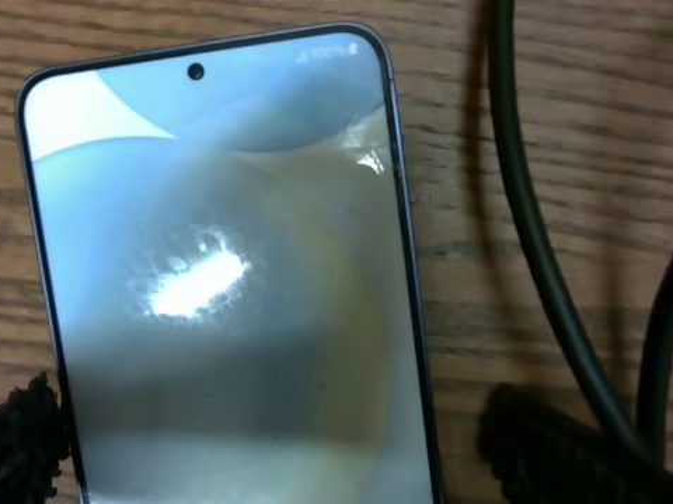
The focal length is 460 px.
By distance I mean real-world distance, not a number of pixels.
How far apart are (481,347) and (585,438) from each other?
28 millimetres

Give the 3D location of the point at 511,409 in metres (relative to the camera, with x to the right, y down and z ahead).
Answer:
(0.036, 0.033, 0.100)

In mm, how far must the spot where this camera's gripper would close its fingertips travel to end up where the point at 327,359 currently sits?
15

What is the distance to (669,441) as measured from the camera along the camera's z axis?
0.338 feet

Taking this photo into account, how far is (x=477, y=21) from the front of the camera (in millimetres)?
98

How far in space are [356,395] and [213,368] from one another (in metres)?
0.030

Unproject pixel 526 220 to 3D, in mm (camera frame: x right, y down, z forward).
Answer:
(33, -6, 84)

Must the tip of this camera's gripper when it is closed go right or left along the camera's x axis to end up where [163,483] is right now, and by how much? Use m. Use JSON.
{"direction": "left", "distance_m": 0.026}

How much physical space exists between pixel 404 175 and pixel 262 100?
32 millimetres

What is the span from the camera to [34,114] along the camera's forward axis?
0.281 ft

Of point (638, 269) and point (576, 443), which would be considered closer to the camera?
point (576, 443)

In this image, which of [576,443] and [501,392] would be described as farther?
[501,392]

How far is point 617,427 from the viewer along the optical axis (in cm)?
8.0

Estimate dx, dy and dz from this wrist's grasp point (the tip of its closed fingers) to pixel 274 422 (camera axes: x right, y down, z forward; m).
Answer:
(-0.003, 0.001, -0.001)

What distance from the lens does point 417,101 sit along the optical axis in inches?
3.89

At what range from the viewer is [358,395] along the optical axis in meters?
0.094

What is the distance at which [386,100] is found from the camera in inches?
3.56

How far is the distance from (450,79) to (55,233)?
88 mm

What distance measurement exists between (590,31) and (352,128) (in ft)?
0.174

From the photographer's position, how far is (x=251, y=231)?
90 millimetres

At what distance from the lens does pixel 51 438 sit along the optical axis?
0.084 metres

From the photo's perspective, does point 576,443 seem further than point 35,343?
No

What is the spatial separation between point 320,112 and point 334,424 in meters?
0.063

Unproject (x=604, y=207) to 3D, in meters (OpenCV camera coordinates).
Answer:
(0.055, -0.009, 0.100)
